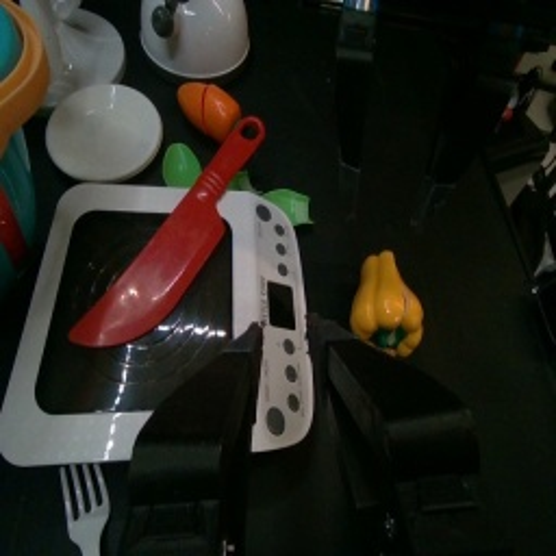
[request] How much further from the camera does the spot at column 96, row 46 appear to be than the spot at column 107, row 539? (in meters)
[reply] 0.166 m
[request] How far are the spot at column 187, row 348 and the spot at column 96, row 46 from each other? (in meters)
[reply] 0.312 m
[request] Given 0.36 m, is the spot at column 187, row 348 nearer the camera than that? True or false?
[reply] true
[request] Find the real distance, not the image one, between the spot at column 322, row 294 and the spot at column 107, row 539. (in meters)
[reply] 0.207 m
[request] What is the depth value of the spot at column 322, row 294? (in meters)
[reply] 0.306 m
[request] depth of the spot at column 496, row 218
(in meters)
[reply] 0.376 m
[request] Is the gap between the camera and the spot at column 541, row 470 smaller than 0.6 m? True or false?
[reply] true
